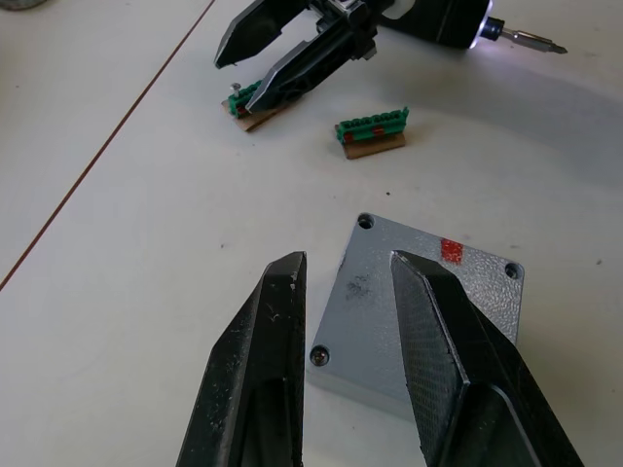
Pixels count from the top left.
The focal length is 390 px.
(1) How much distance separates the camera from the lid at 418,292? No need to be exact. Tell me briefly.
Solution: About 8 cm.
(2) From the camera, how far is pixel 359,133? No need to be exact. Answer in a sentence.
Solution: Its depth is about 25 cm.
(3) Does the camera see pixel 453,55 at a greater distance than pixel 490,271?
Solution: Yep
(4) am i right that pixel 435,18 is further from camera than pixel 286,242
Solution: Yep
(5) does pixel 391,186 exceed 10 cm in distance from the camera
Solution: Yep
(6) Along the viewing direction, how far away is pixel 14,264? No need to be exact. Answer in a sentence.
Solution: It's about 21 cm away.
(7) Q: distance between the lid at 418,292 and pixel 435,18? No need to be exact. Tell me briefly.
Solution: Roughly 27 cm.
